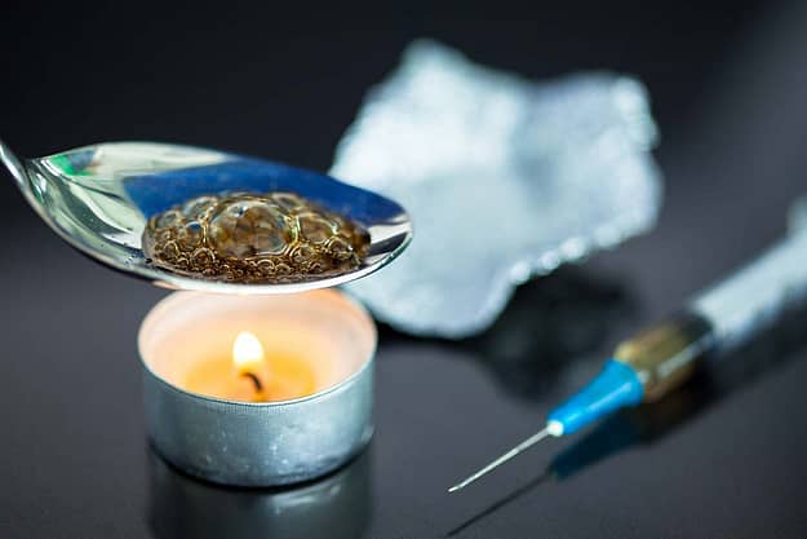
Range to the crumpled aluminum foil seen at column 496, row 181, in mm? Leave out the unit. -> 350
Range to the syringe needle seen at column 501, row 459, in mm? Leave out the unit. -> 273
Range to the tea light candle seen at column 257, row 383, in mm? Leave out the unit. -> 273
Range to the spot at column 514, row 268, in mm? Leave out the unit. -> 303
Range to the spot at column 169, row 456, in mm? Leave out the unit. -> 271
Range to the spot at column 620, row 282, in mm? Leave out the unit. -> 326
